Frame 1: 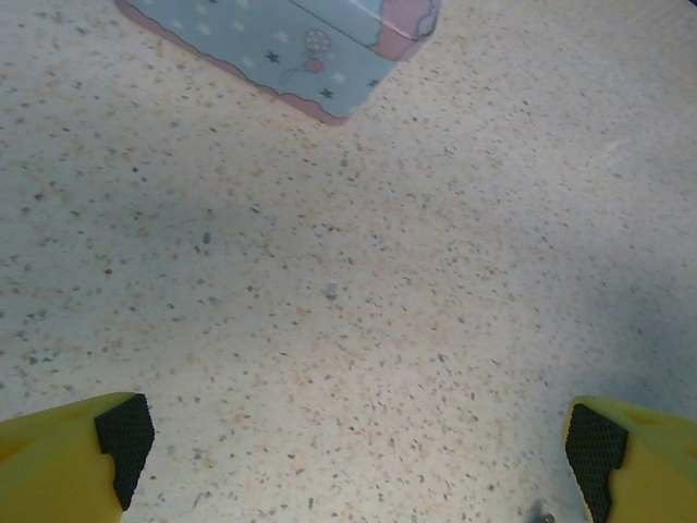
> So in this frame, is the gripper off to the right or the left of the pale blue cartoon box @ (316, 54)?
right
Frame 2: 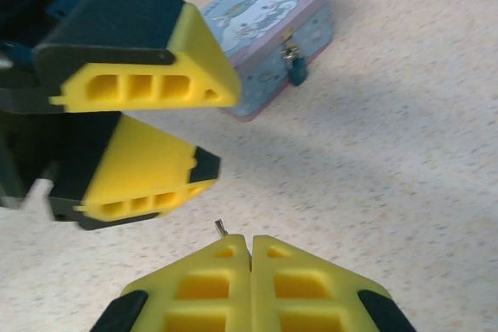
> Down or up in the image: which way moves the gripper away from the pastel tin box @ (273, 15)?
down
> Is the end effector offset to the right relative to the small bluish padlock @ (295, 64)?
no
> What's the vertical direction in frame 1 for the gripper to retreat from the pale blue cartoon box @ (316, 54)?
down
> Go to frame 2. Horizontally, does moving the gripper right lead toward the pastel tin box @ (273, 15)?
yes
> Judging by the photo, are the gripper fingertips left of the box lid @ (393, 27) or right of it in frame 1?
left
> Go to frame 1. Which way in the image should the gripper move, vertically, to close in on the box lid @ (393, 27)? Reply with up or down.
up
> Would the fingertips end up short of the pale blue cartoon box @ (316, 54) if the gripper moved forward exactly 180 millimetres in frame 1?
no
